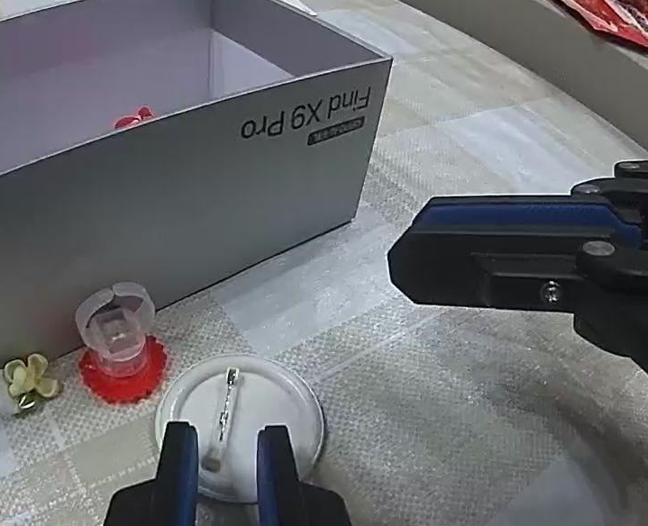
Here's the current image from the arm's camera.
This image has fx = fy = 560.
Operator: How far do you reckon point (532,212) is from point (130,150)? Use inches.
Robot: 3.7 inches
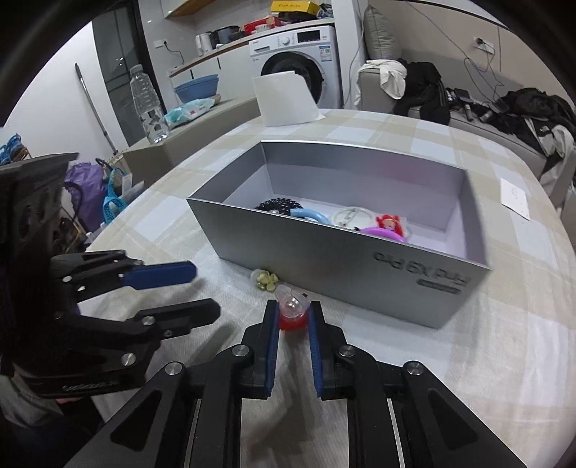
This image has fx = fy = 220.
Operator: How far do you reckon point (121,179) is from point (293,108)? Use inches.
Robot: 15.2 inches
